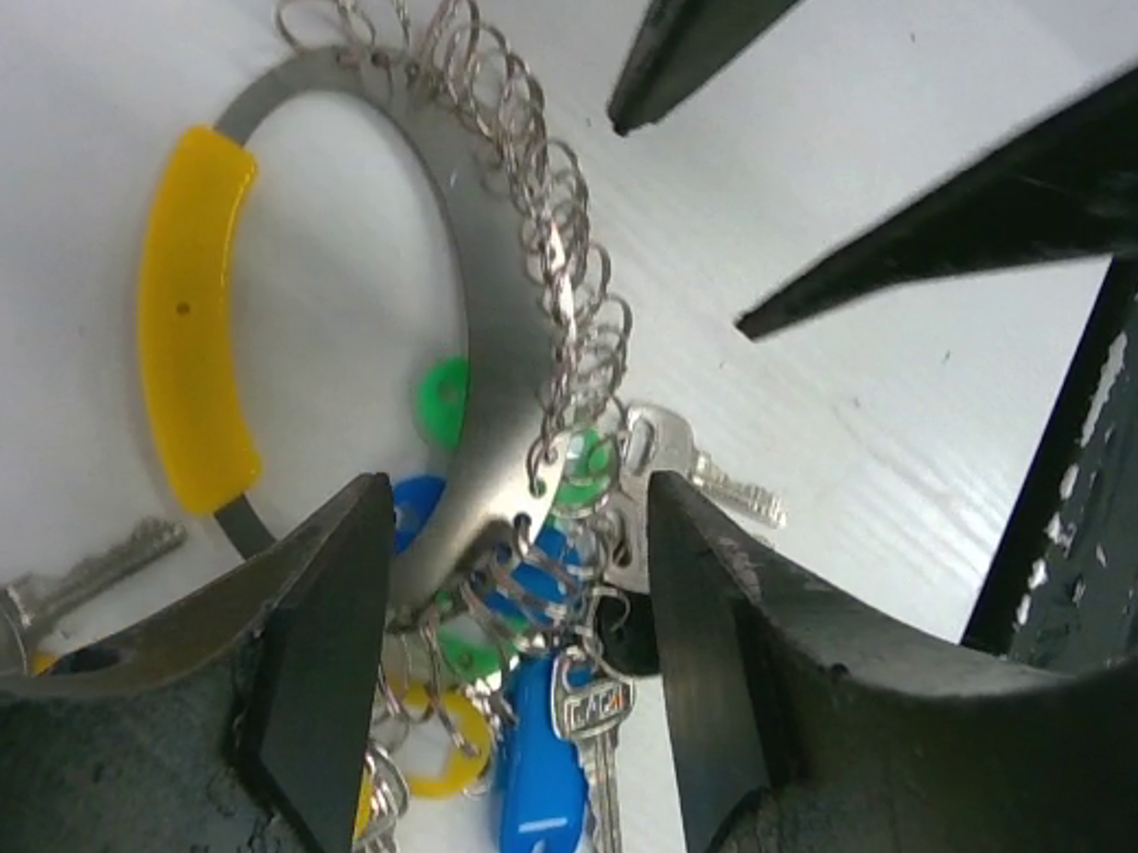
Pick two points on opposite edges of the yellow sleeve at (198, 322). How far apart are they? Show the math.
Physical size ≈ 8.1 cm
Opposite edges: (196, 127), (201, 512)
Apparent size = sqrt((201 - 196)^2 + (512 - 127)^2) = 385 px
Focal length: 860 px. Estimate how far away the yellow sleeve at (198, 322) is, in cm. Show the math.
Depth = focal length * physical size / apparent size = 860 * 8.1 / 385 = 18.1 cm
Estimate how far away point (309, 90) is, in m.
0.194
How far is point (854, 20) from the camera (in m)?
0.265
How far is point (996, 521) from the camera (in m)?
0.252
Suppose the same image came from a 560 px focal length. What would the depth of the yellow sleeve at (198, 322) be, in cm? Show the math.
Depth = focal length * physical size / apparent size = 560 * 8.1 / 385 = 11.8 cm
